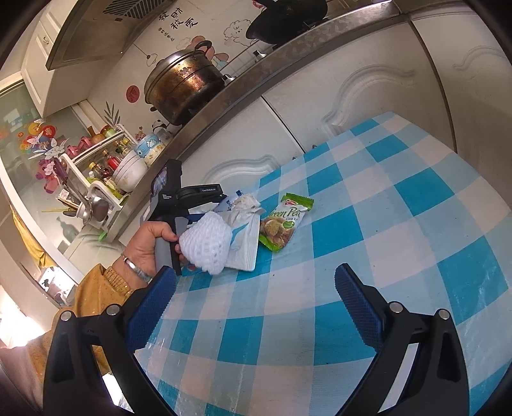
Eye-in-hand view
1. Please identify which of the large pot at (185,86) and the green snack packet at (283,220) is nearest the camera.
The green snack packet
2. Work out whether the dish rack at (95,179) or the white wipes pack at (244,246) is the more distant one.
The dish rack
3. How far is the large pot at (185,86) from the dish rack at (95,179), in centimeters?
Roughly 45.8cm
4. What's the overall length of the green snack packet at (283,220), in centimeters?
Roughly 8.5cm
